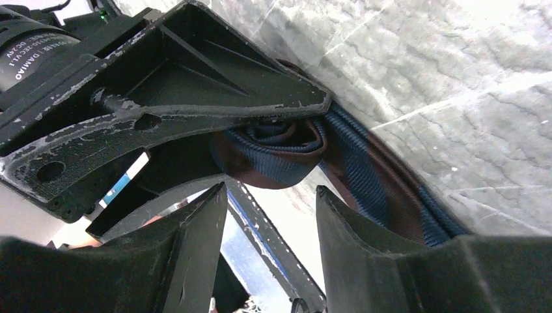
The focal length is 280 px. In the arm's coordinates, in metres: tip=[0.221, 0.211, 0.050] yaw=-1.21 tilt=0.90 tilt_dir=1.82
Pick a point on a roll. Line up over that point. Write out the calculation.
Roll: at (273, 150)
Spot straight below the gripper: (326, 155)
Offset right in the image ≈ 0.001 m
Offset up in the image ≈ 0.029 m
Image right, in the arm's axes = (cos(yaw), sin(yaw)) = (cos(-1.21), sin(-1.21)) = (0.353, -0.936)
Image up, in the arm's axes = (-sin(yaw), cos(yaw)) = (0.936, 0.353)
Move = offset right × image right + offset up × image up = 0.001 × (0.353, -0.936) + 0.029 × (0.936, 0.353) = (0.027, 0.009) m
New position = tip + move = (0.221, 0.211) + (0.027, 0.009) = (0.248, 0.220) m
Length of the move = √(0.027² + 0.009²) = 0.028 m
Lined up to begin with (within 0.02 m)? 0.028 ≥ 0.02, so no
